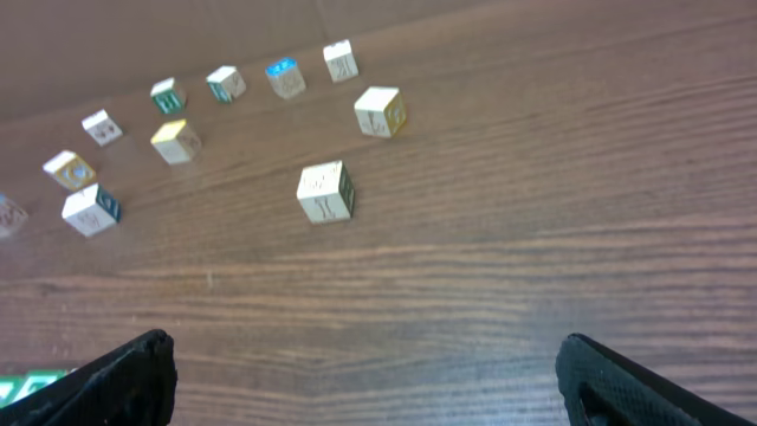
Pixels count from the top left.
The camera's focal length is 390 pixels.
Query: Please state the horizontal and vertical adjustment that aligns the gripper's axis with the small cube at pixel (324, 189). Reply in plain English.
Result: You'd move 3.5 cm left and 2.3 cm down.
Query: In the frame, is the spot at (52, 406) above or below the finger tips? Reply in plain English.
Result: In the frame, the spot at (52, 406) is below the finger tips.
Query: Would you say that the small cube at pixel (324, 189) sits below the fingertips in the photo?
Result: No.
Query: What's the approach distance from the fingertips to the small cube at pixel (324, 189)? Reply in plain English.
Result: 16.8 cm from the fingertips.
